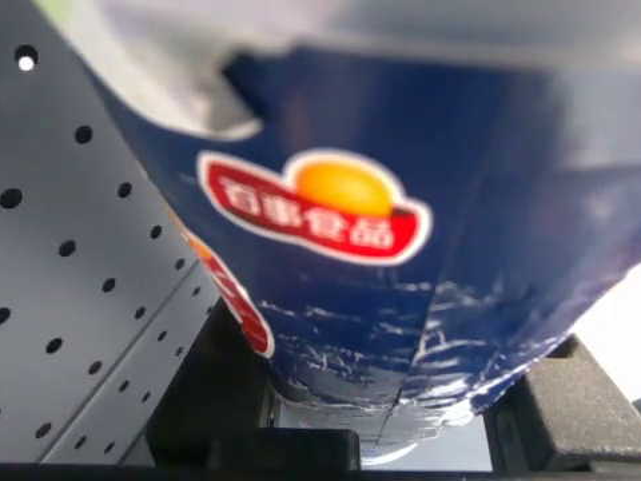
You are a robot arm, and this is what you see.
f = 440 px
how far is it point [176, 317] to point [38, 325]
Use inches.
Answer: 2.8 inches
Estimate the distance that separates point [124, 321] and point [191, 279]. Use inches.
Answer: 1.4 inches
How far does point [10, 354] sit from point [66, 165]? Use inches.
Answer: 2.3 inches
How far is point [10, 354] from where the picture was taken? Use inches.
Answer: 5.1 inches
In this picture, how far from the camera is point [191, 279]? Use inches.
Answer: 7.9 inches
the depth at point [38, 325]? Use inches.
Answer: 5.3 inches
